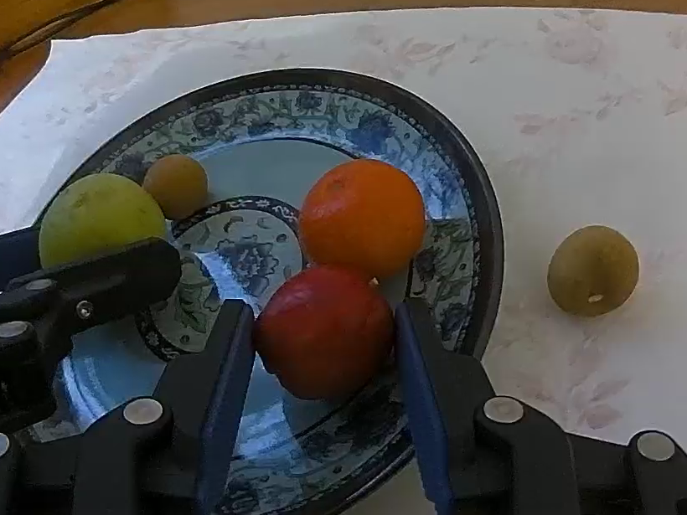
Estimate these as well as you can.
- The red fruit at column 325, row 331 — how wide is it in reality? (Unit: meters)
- 0.031 meters
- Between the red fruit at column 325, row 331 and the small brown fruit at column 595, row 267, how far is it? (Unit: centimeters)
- 6.8 centimeters
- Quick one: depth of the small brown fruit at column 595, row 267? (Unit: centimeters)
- 11.6 centimeters
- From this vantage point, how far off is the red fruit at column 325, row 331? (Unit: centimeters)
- 10.8 centimeters
